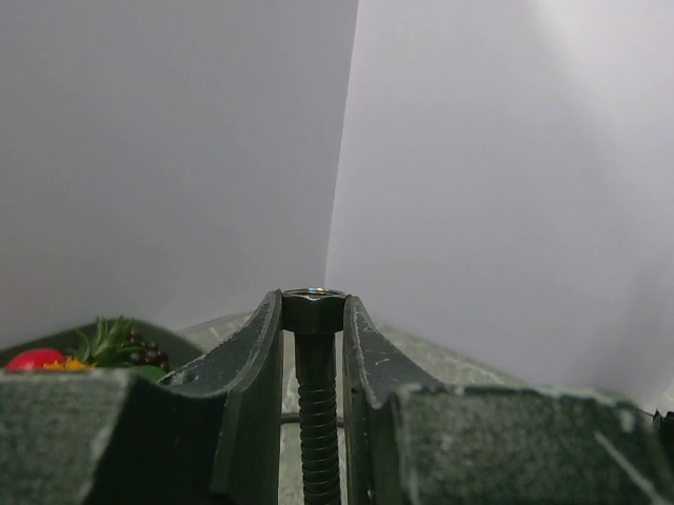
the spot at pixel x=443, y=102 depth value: 86.0 cm.
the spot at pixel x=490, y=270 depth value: 85.0 cm.
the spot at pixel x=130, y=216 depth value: 68.7 cm.
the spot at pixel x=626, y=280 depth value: 70.5 cm.
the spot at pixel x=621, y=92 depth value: 67.5 cm.
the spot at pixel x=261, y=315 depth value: 12.0 cm.
